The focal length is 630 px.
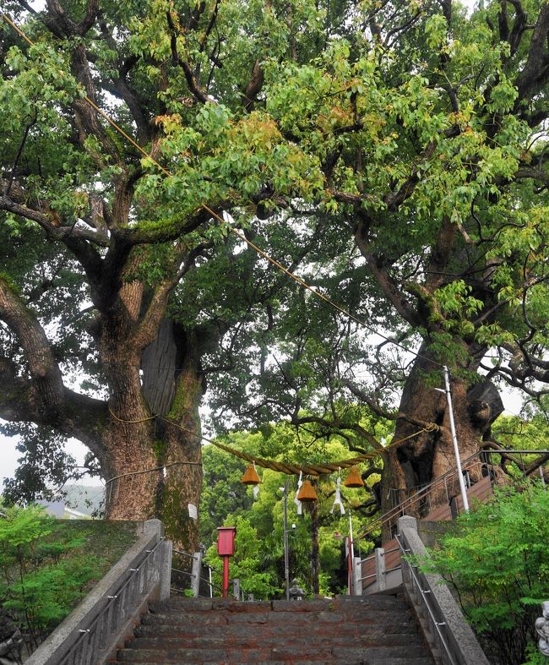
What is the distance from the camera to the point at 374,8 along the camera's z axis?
45.0 feet

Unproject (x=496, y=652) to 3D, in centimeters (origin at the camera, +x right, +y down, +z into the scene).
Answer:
(247, 357, 705)

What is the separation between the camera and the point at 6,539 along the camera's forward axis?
749 centimetres

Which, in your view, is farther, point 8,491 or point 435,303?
point 8,491

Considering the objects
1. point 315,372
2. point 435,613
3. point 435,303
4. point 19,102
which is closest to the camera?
point 435,613

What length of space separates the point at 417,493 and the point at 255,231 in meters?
7.97

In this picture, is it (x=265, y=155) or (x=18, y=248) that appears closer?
(x=265, y=155)

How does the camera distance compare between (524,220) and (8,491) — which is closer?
(524,220)

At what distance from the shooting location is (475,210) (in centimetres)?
1376

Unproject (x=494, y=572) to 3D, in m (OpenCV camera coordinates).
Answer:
(2.14, 2.33, 6.15)

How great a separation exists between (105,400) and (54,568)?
18.1ft

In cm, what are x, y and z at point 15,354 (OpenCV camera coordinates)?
(-624, 53, 1525)

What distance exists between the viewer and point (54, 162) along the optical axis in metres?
13.8

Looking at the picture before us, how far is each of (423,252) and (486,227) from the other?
240 cm

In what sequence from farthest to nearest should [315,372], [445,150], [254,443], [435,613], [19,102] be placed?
[254,443]
[315,372]
[445,150]
[19,102]
[435,613]

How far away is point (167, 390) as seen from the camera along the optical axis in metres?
14.8

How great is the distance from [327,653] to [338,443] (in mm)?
20019

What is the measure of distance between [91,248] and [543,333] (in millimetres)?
10667

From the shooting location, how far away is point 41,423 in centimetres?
1283

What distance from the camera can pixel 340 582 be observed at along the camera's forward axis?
2719 centimetres

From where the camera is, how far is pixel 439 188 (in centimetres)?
1129

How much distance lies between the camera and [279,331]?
1717 cm

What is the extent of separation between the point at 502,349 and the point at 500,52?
791 centimetres
